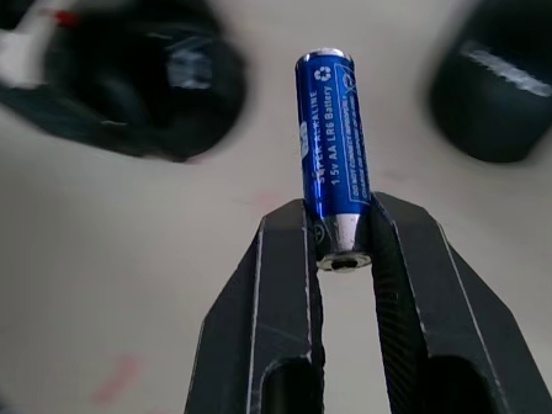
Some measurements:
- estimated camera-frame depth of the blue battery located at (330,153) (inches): 3.9
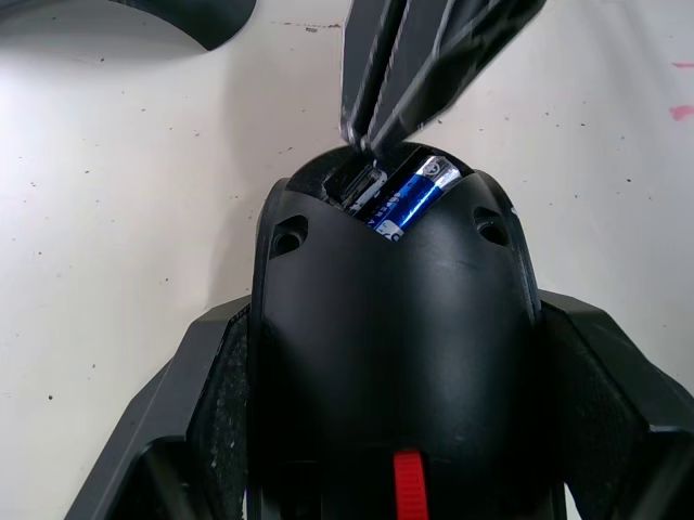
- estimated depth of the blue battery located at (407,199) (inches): 3.4
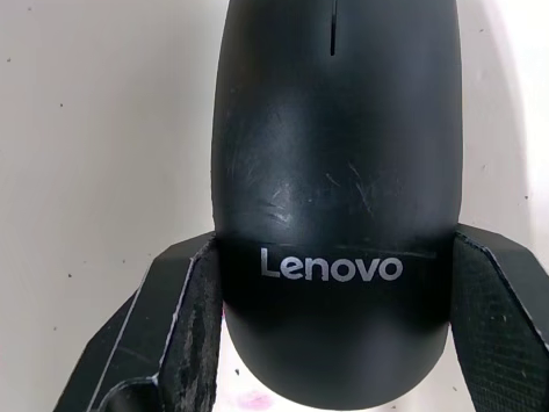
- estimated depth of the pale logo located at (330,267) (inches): 3.2
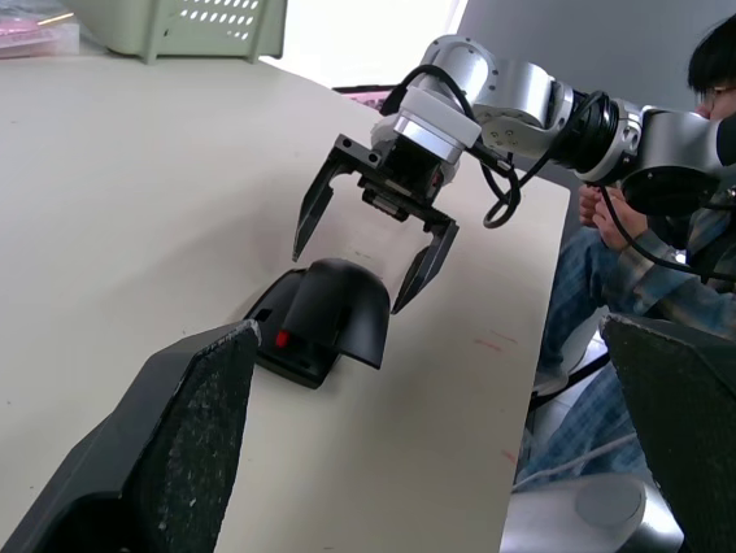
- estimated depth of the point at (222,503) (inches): 3.2
